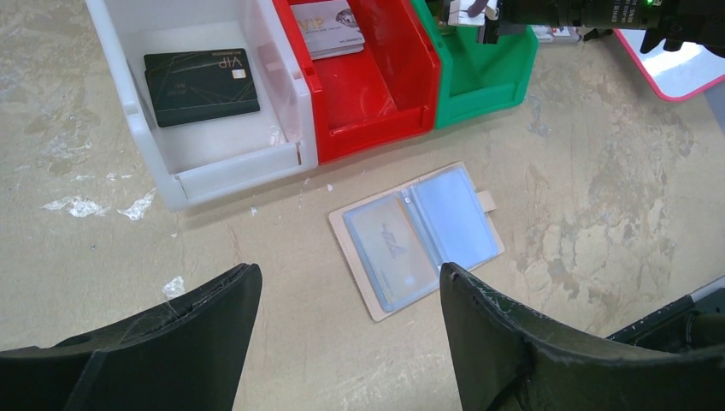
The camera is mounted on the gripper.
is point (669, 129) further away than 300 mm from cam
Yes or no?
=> yes
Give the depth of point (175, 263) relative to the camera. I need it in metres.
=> Somewhere near 0.285 m.
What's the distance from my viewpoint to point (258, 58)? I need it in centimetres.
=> That's 32.8 cm.
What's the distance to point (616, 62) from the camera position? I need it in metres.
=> Roughly 0.516 m from the viewpoint.
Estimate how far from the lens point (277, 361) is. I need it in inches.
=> About 11.5 in.
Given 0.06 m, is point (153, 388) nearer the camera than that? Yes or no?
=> no
